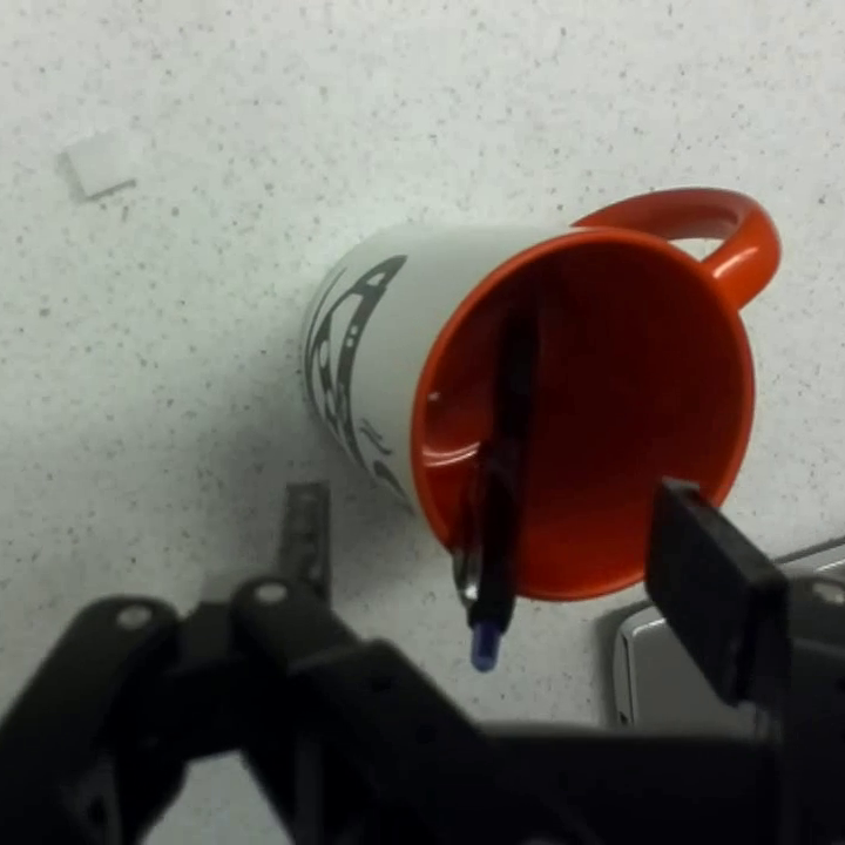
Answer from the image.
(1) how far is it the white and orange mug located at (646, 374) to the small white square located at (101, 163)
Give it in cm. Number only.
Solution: 15.4
